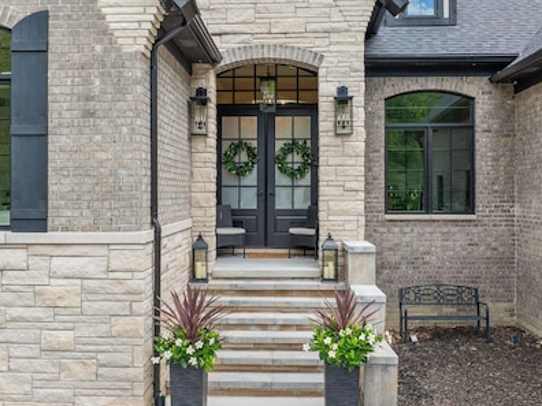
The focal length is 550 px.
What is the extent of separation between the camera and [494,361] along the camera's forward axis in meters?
7.55

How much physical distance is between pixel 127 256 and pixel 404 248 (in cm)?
572

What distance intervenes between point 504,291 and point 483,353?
194 centimetres

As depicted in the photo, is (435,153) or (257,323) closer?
(257,323)

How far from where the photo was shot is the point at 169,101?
6.33 meters

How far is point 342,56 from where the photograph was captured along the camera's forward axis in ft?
25.7

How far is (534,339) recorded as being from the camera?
340 inches

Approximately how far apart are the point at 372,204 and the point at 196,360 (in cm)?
520

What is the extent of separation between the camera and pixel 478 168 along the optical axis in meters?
9.45

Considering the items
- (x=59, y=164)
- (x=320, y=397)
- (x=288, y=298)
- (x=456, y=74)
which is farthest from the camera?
(x=456, y=74)

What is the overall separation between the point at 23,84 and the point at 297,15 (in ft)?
13.7

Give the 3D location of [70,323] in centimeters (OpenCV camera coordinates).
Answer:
(-186, 112, 512)

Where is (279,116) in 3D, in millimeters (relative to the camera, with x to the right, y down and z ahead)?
(156, -1489, 9369)

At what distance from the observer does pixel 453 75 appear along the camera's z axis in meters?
9.37

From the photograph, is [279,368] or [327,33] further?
[327,33]

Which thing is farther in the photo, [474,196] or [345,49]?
[474,196]

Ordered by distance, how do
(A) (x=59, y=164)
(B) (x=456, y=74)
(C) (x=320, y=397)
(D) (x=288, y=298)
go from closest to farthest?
(A) (x=59, y=164)
(C) (x=320, y=397)
(D) (x=288, y=298)
(B) (x=456, y=74)

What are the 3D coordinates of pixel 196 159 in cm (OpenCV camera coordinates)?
(-106, -63, 778)

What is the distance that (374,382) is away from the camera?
5517mm

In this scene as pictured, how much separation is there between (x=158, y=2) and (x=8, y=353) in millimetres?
3553

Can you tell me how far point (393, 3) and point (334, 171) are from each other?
2.52 metres

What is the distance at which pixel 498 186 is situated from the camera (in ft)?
31.0

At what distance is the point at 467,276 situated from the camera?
9.49 meters
